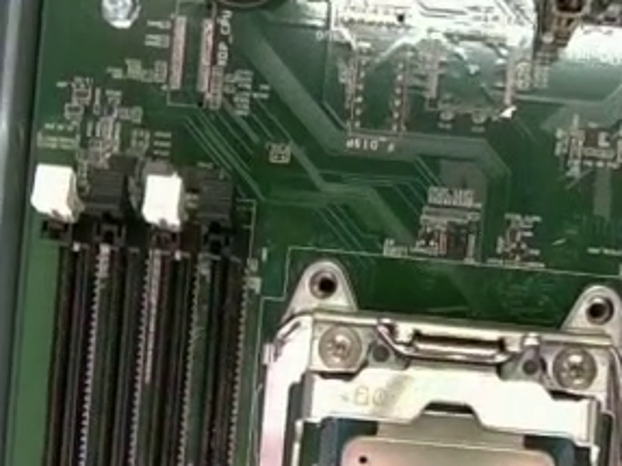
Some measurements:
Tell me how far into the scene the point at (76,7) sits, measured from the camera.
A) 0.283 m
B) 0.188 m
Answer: B)
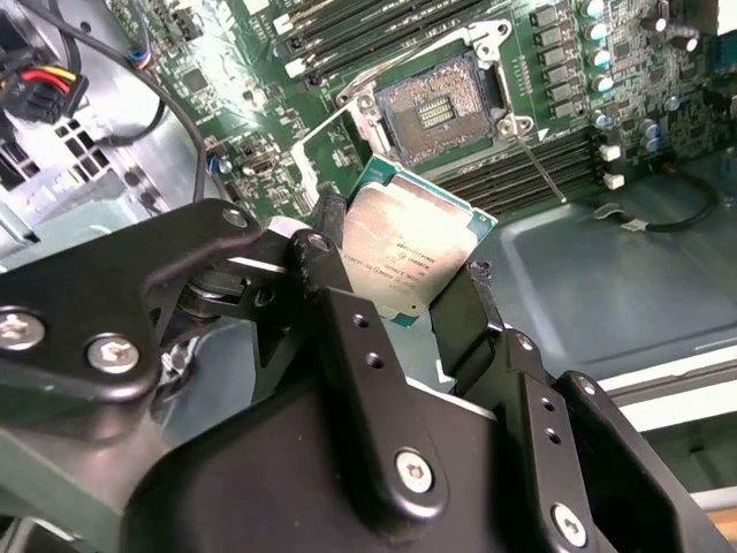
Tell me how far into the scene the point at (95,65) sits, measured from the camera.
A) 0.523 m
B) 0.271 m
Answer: B)
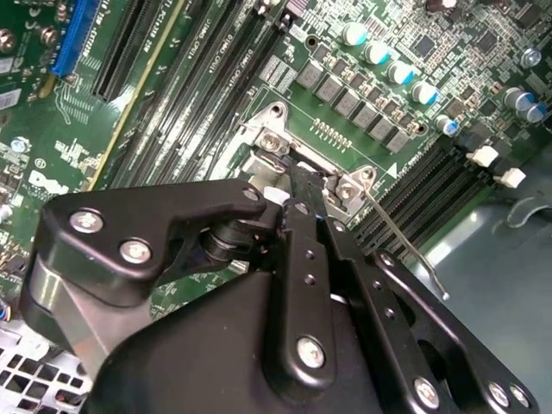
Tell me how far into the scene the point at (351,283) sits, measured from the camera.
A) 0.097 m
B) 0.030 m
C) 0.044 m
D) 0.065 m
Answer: A)
